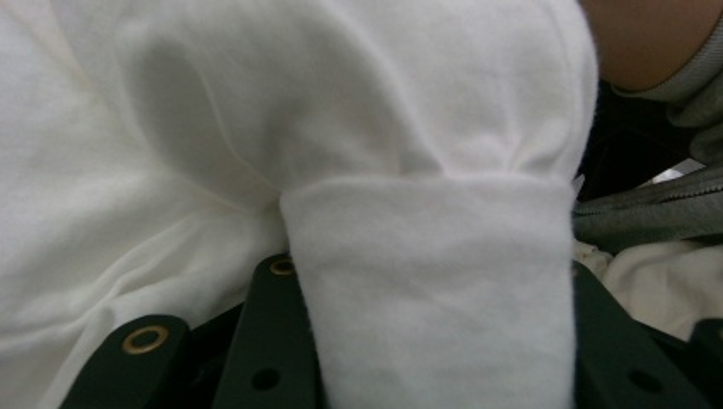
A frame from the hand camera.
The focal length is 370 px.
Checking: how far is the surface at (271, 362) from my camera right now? 60 millimeters
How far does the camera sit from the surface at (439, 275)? 60 millimeters
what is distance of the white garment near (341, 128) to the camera 69 millimeters
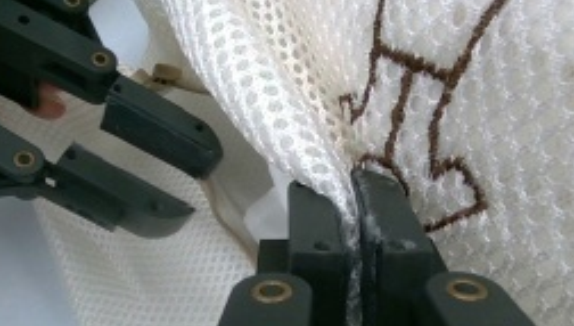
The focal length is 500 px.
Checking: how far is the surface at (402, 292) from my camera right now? 78 millimeters
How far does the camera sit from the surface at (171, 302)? 211 millimeters
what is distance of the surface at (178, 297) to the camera 211 millimeters
